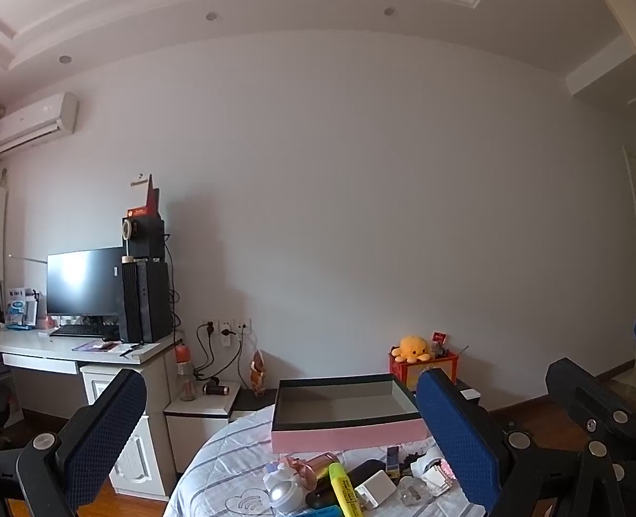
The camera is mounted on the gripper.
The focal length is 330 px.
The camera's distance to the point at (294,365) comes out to 1.63 metres.
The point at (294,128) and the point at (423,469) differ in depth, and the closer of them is the point at (423,469).
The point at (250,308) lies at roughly 1.63 metres from the camera.
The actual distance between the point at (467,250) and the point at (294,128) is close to 1.19 metres.
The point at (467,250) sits 1.76 metres from the camera.
